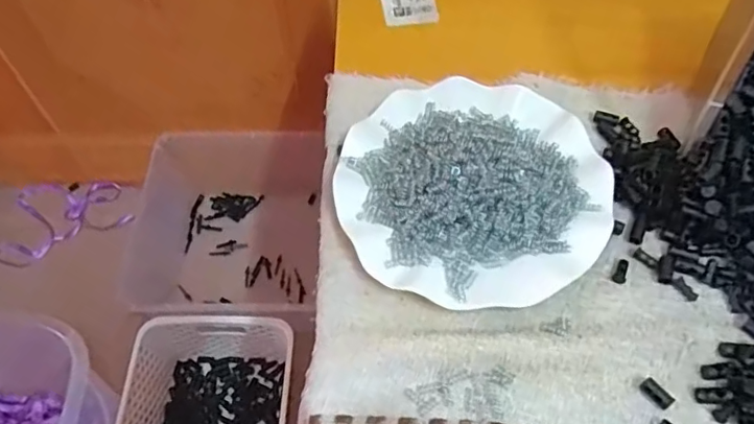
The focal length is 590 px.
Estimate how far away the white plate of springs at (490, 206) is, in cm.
40.0
